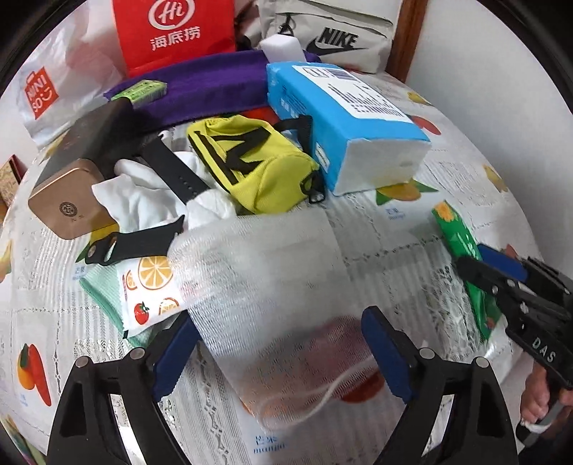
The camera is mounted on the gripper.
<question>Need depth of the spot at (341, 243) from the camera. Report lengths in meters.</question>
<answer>Looks like 0.140 meters.</answer>
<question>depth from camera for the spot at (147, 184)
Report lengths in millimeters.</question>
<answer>It's roughly 133 millimeters from the lens.</answer>
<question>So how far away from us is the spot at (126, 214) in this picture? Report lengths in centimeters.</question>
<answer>Looks like 11.4 centimeters.</answer>
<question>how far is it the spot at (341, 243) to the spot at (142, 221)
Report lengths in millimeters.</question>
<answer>About 131 millimeters.</answer>
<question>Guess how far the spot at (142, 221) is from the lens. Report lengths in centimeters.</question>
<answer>It's roughly 12.0 centimeters from the lens.</answer>
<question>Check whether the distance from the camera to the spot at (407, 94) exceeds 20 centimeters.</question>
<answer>yes</answer>
